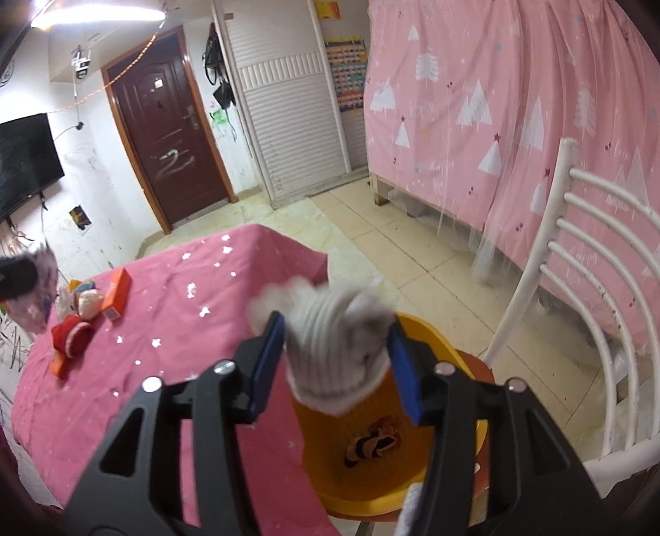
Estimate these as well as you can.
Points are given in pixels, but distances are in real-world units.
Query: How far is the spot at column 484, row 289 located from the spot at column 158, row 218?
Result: 281.7cm
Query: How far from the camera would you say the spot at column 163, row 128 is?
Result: 177.6cm
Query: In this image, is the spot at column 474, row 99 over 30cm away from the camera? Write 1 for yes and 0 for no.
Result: 1
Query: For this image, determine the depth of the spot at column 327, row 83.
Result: 165.2cm
